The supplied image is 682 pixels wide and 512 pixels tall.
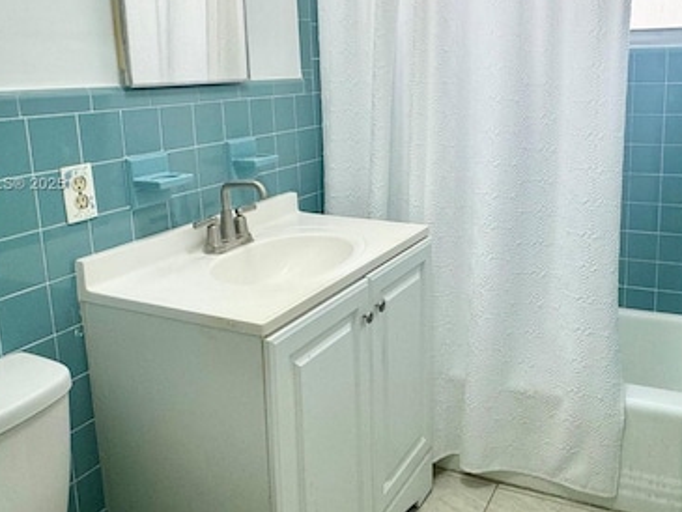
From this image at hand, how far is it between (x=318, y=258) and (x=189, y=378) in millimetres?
595

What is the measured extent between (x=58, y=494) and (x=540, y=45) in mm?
1645

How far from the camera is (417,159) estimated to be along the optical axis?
82.9 inches

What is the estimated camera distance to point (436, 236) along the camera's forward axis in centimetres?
213

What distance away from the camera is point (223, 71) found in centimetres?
190

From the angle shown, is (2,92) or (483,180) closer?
(2,92)

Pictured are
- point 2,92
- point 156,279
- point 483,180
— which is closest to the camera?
point 2,92

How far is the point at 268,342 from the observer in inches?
53.0

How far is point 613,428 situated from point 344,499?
2.95ft

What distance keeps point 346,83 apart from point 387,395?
42.5 inches

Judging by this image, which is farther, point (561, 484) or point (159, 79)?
point (561, 484)

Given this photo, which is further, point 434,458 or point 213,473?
point 434,458

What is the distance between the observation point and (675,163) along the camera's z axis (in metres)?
2.37

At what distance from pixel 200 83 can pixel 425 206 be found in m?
0.81

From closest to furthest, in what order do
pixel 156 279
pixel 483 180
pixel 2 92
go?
pixel 2 92, pixel 156 279, pixel 483 180

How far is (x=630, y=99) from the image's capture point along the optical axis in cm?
238

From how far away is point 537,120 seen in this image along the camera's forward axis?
6.20 feet

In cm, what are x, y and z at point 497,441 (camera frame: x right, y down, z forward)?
(54, 63, 219)

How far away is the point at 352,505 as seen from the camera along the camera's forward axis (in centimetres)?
174

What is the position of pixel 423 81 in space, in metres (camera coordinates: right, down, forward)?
(0.27, -0.57, 2.01)

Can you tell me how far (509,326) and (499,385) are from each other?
208mm

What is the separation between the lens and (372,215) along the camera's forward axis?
2246 mm

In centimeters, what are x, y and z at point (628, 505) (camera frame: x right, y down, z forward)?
(93, 80, 204)
